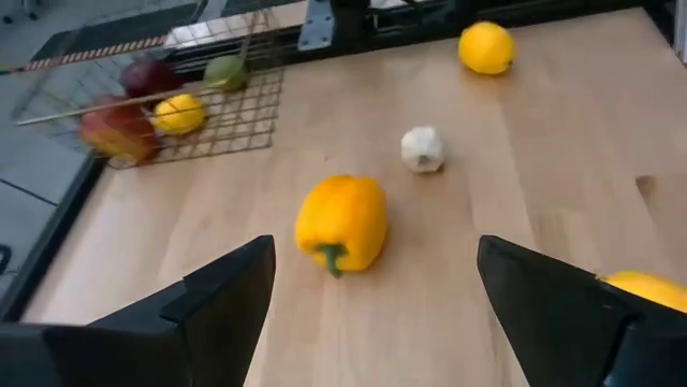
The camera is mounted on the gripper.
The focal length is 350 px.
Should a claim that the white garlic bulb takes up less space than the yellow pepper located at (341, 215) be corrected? no
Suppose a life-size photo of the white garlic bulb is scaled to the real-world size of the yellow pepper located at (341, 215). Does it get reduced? no
